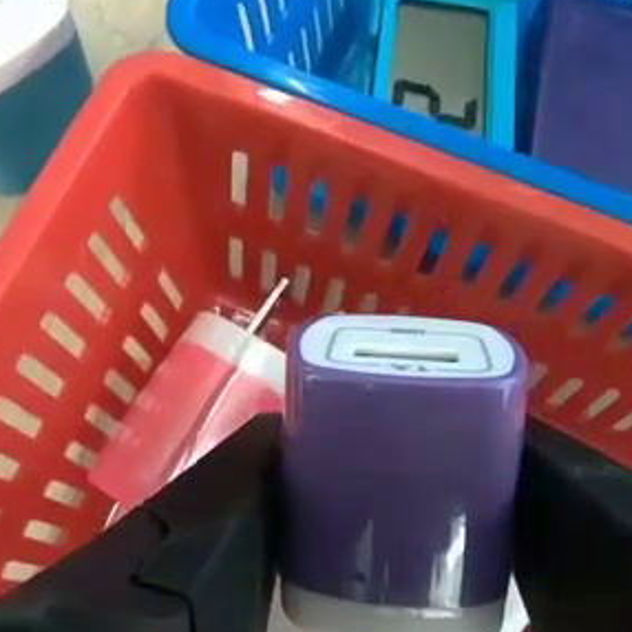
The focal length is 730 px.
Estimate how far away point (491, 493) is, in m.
0.08
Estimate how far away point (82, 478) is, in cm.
12.1
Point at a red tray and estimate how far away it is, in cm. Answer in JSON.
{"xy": [51, 414], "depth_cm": 11.2}
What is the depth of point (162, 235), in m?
0.13
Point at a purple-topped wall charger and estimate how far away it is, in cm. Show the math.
Location: (403, 467)
Opposite edges: (388, 606), (412, 317)
Size in the image = √((412 - 388)² + (606 - 317)²) = 290 px
Physical size ≈ 3.6 cm
Distance = focal length × physical size / size in the image = 730 × 3.6 / 290 = 9.1 cm
